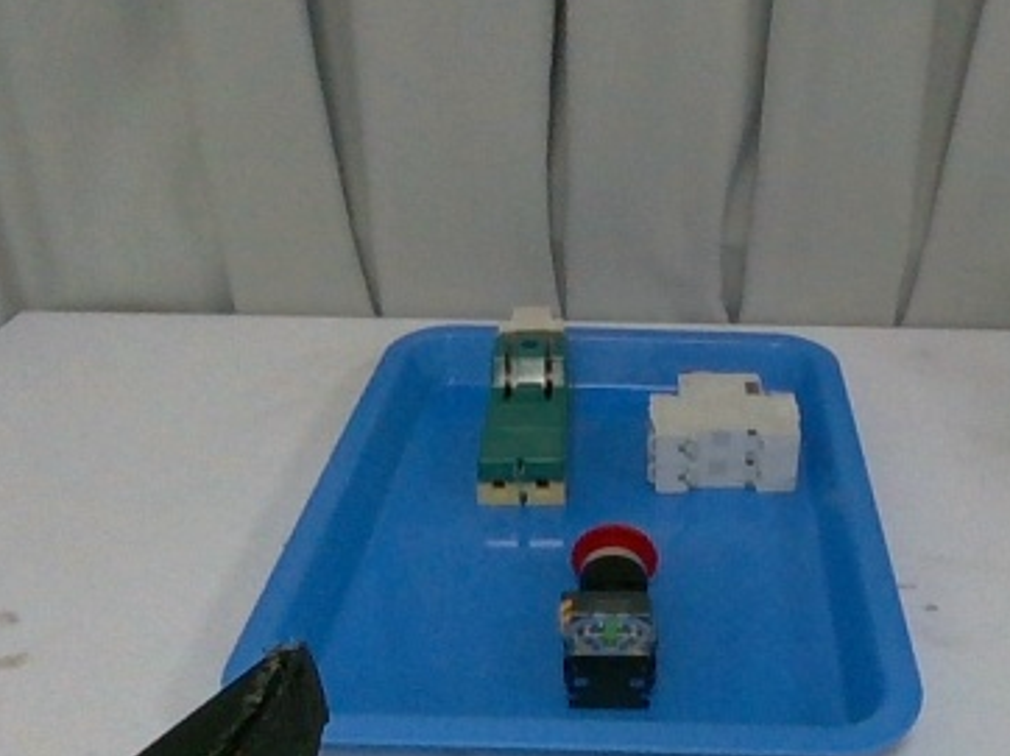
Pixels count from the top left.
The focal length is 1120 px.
- In the real world, how wide is the white terminal block near (718,436)? (Unit: centimetres) Roughly is fine.
- My estimate is 8 cm.
- How distant is the white terminal block near (718,436) from the blue tray near (419,592)? (Unit: centimetres) Roughly is fine.
- 17 cm
